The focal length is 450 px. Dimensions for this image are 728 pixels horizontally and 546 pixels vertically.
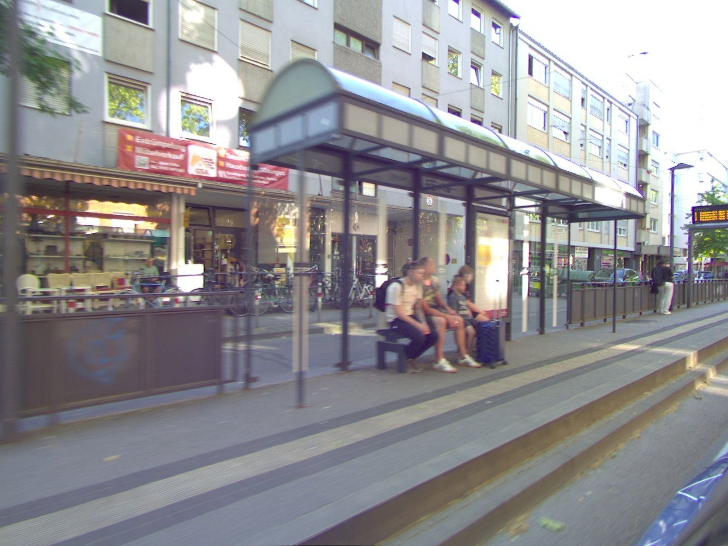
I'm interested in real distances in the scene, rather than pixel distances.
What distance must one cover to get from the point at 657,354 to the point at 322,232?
475 inches

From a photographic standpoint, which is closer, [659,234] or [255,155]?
[255,155]

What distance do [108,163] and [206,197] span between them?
131 inches

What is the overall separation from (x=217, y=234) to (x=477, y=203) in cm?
1405

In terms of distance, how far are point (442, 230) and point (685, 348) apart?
3966 millimetres

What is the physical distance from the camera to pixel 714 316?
39.6 feet

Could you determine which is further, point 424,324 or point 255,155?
point 424,324

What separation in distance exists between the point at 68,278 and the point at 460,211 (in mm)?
17497

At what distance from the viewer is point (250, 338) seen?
29.5 feet

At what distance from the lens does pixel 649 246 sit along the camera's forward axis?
42.0 metres

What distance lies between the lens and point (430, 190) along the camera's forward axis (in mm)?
6498

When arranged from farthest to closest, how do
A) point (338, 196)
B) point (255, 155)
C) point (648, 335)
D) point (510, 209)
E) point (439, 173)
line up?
point (338, 196)
point (648, 335)
point (510, 209)
point (439, 173)
point (255, 155)

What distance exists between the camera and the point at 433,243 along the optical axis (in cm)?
2471

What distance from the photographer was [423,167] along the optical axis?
20.2 feet

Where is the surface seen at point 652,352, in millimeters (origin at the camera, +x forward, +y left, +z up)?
(6640, -4000, -1065)

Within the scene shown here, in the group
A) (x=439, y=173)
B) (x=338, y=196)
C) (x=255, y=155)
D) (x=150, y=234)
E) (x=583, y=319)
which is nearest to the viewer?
(x=255, y=155)

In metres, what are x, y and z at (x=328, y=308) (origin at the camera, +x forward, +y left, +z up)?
(13.53, 1.09, -1.01)

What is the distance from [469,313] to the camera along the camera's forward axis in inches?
240

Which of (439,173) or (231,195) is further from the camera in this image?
(231,195)

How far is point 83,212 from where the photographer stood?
11.3 metres

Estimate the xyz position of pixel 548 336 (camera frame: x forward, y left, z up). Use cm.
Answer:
(832, -325, -109)

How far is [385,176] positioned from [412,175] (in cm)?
51

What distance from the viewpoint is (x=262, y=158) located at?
4.33 meters
